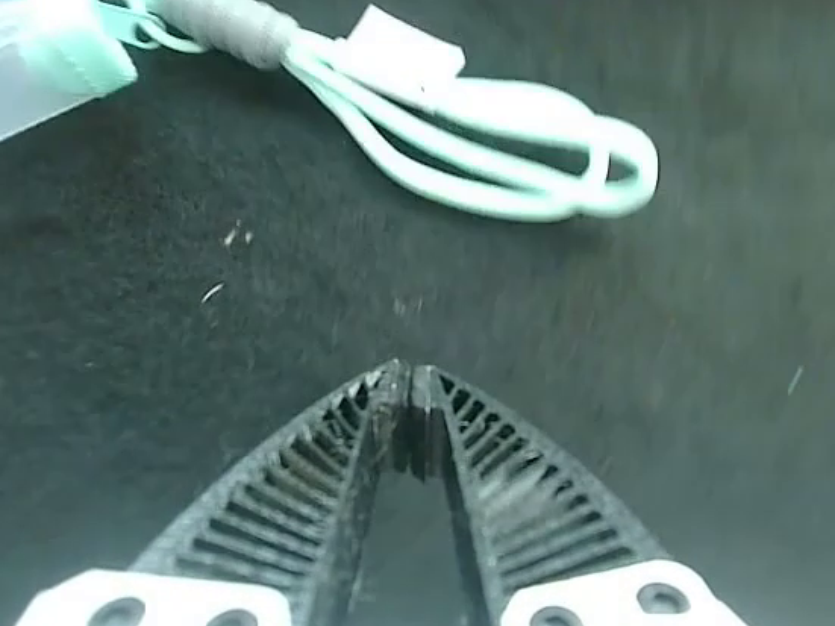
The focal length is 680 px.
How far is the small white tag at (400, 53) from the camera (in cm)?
21.8
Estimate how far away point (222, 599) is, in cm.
7.4
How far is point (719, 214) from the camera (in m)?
0.21
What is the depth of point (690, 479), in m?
0.17
